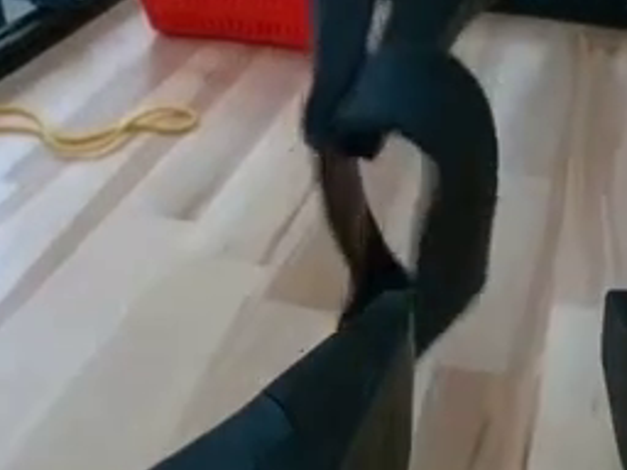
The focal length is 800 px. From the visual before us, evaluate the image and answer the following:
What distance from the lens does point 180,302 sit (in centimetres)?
36.2

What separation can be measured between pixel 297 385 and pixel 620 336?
41mm

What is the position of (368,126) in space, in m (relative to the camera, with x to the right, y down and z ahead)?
(0.008, -0.015, 0.106)

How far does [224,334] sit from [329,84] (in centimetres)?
24.7

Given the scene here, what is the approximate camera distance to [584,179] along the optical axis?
1.403 feet

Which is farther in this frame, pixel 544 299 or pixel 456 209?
pixel 544 299

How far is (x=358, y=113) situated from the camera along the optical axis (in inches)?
4.17

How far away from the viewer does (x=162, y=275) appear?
376mm

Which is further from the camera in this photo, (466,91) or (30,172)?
(30,172)

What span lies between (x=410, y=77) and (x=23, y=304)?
11.66 inches

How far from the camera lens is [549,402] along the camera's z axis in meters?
0.304

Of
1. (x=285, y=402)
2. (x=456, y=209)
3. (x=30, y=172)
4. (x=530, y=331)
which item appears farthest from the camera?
(x=30, y=172)

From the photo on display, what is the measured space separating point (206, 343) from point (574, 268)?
0.171 metres

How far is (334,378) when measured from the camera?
78 millimetres

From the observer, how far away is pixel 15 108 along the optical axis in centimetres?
50.6

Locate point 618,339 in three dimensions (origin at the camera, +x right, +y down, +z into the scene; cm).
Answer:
(3.8, 1.3, 9.5)

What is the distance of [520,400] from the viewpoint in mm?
306

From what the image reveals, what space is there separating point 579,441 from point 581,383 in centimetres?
3.0

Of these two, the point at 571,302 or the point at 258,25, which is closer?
the point at 571,302

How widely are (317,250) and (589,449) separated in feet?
0.522

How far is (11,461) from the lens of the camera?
0.299 metres

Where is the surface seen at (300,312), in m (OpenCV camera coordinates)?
(-0.005, 0.033, 0.353)

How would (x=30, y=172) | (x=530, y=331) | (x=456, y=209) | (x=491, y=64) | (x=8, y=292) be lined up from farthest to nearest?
(x=491, y=64)
(x=30, y=172)
(x=8, y=292)
(x=530, y=331)
(x=456, y=209)
